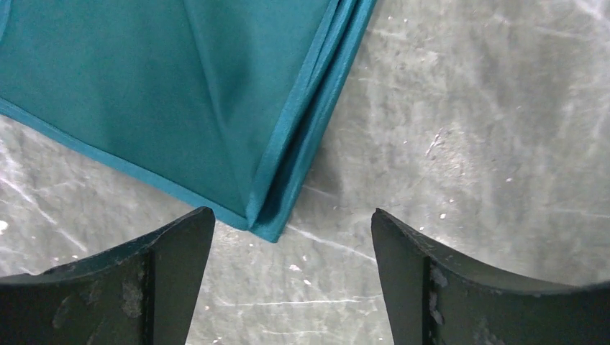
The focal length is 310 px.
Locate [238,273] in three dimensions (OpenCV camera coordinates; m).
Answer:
(-0.046, 0.069, 0.216)

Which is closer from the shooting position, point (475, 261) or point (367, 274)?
point (475, 261)

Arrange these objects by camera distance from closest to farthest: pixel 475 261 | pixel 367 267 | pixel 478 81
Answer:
pixel 475 261, pixel 478 81, pixel 367 267

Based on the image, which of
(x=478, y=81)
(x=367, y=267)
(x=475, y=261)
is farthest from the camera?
(x=367, y=267)

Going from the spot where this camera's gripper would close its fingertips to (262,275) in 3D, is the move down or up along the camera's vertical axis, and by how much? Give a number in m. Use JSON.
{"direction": "down", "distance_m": 0.053}

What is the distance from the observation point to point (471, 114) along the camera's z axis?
185 millimetres

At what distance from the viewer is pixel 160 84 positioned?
0.196 meters

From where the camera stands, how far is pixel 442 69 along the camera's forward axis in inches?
7.22

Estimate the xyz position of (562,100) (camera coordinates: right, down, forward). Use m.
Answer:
(0.151, -0.043, 0.179)

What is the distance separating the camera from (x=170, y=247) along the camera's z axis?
0.323ft

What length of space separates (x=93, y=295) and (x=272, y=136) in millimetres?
139

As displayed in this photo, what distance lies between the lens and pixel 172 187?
0.204m

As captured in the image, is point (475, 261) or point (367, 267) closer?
point (475, 261)

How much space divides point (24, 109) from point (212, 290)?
18.0 centimetres

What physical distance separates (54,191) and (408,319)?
249 mm

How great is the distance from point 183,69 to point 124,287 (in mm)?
155

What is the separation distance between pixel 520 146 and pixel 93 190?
0.283 meters

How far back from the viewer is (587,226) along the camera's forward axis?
18.9 centimetres

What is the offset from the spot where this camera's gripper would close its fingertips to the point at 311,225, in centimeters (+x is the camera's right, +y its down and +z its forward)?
(1.1, 1.6, 5.6)

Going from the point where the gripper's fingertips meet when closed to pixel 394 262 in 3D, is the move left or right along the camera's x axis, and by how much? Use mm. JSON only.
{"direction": "right", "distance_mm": 37}

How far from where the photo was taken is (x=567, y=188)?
0.186m

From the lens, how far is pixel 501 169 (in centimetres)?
18.8

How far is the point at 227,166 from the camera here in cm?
19.7

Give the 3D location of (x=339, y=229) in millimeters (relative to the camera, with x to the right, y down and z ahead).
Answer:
(23, 36, 204)

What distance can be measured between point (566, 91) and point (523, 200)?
6.8cm

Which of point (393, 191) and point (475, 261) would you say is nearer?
point (475, 261)

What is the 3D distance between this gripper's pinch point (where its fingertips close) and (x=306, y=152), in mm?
55
